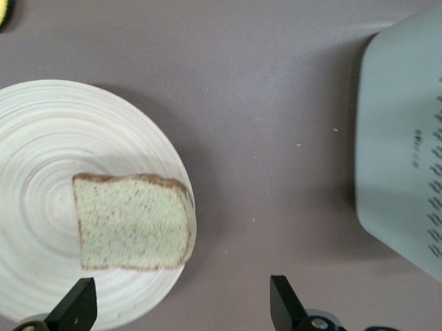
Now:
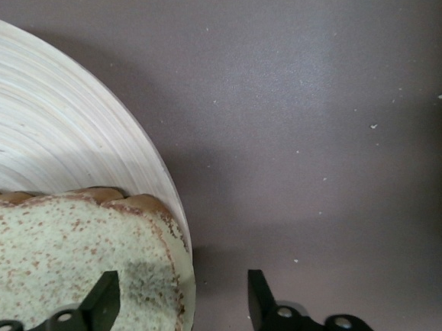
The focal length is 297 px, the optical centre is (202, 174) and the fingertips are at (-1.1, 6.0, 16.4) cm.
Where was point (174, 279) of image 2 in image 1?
[187, 219]
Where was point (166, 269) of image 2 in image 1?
[183, 215]
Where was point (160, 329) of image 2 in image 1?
[179, 244]
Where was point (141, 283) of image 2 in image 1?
[170, 222]
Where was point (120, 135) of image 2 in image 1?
[160, 147]
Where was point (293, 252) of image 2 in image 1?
[252, 214]
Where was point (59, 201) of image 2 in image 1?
[128, 180]
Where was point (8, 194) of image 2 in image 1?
[96, 176]
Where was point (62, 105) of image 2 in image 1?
[130, 131]
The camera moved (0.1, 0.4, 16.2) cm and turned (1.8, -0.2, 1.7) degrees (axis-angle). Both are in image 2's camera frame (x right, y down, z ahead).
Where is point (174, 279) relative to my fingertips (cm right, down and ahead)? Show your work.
Same point in image 1: (187, 219)
Lens distortion: small
Corrected for the turn = (187, 219) rotated by (-1.8, 0.2, -1.7) degrees = (189, 229)
Disparity in y = 229 − 279 = -50 px
Pixels from centre = 229 − 174 = 55 px
Depth = (focal length × move down − pixels from centre × move ahead) ÷ disparity = (297 × 0.4 − 55 × 16.2) ÷ (-50) = (118.8 − 891) ÷ (-50) = -772.2 ÷ (-50) = 15.4 cm
Right of the camera = (x − centre x) × depth ÷ focal length = (174 − 202) × 15.4 ÷ 297 = -1.5 cm
Down from the camera = (y − centre y) × depth ÷ focal length = (279 − 174) × 15.4 ÷ 297 = 5.4 cm
From the fingertips = (right, down, depth) − fingertips = (-1.5, 5.4, 15.4) − (-1.1, 6.0, 16.4) = (-0.4, -0.6, -1.0) cm
If I closed now, would that point be between the fingertips? yes
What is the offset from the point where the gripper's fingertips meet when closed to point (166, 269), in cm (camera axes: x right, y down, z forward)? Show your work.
Same point in image 1: (183, 215)
Lens distortion: small
Corrected for the turn = (183, 215) rotated by (-1.8, 0.2, -1.7) degrees = (185, 225)
Disparity in y = 225 − 269 = -44 px
Pixels from centre = 225 − 174 = 51 px
Depth = (focal length × move down − pixels from centre × move ahead) ÷ disparity = (297 × 0.4 − 51 × 16.2) ÷ (-44) = (118.8 − 826.2) ÷ (-44) = -707.4 ÷ (-44) = 16.1 cm
Right of the camera = (x − centre x) × depth ÷ focal length = (166 − 202) × 16.1 ÷ 297 = -2.0 cm
Down from the camera = (y − centre y) × depth ÷ focal length = (269 − 174) × 16.1 ÷ 297 = 5.1 cm
From the fingertips = (right, down, depth) − fingertips = (-2.0, 5.1, 16.1) − (-1.1, 6.0, 16.4) = (-0.9, -0.9, -0.3) cm
If I closed now, would that point be between the fingertips? yes
